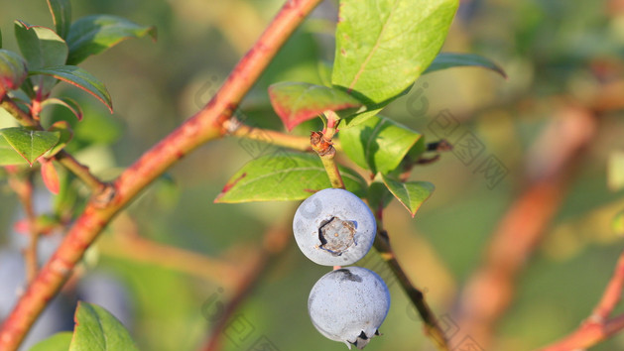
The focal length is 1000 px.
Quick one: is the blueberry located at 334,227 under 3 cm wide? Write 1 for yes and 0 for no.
1

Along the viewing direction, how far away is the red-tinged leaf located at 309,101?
16.7 cm.

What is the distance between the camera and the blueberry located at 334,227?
17.5 cm.

